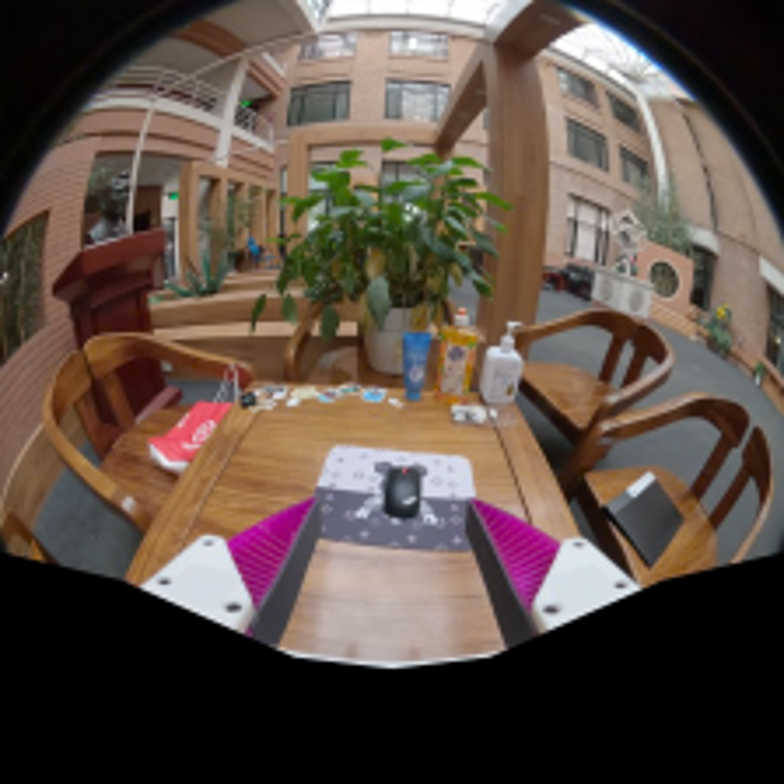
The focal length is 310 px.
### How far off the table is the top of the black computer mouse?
24 mm.

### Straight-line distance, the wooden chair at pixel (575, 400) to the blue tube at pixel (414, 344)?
820 mm.

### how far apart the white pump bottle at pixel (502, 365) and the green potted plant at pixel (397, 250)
642 mm.

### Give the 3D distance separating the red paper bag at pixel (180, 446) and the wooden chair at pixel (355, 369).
761 mm.

